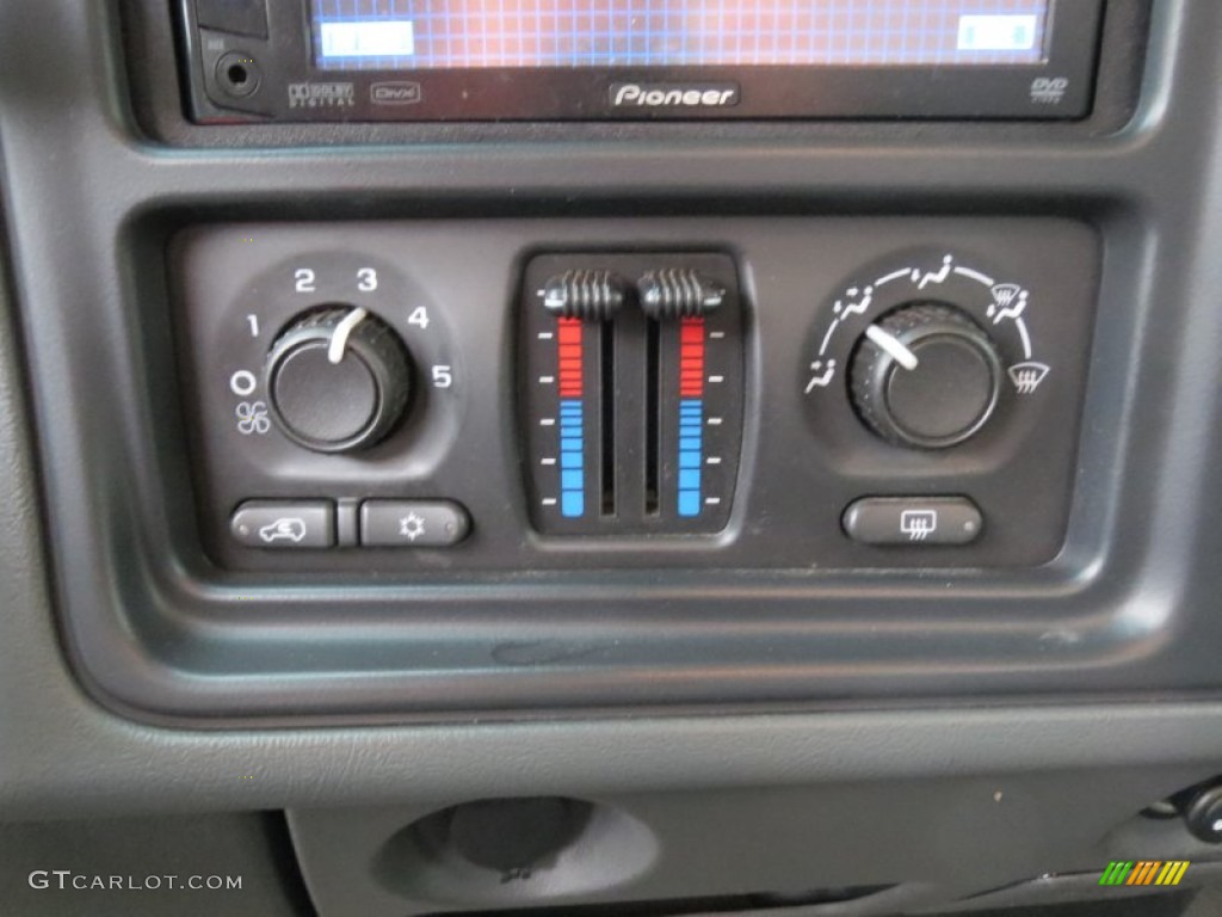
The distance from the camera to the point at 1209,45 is thirty-one centimetres.
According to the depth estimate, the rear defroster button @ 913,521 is thirty-four centimetres from the camera.
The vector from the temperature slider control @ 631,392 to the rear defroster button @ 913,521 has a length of six centimetres.
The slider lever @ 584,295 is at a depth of thirty-two centimetres.
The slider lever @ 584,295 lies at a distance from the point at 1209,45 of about thirteen centimetres.
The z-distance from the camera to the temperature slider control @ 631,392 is thirty-three centimetres.
